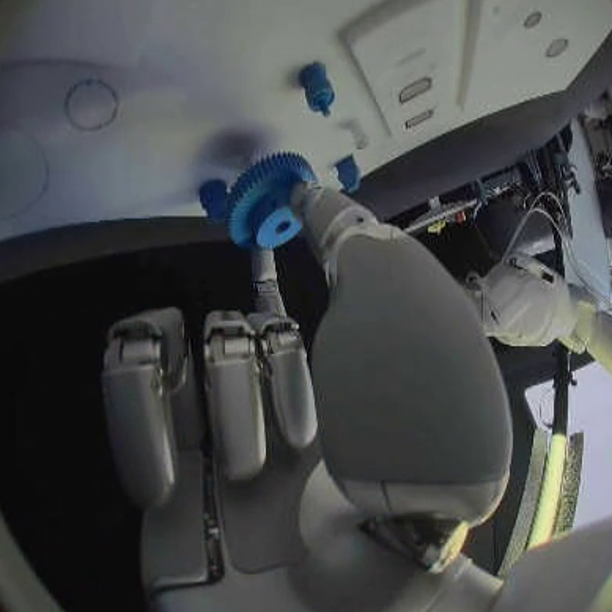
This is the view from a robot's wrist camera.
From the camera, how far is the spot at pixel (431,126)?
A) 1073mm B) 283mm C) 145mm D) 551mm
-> C) 145mm
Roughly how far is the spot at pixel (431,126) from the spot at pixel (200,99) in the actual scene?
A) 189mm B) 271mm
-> A) 189mm
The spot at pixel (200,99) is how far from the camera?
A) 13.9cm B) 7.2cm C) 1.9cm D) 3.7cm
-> B) 7.2cm
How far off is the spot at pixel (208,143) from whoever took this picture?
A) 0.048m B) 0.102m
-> B) 0.102m
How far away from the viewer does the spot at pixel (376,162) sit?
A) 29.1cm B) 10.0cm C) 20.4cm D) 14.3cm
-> C) 20.4cm
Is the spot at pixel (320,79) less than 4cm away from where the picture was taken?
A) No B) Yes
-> A) No
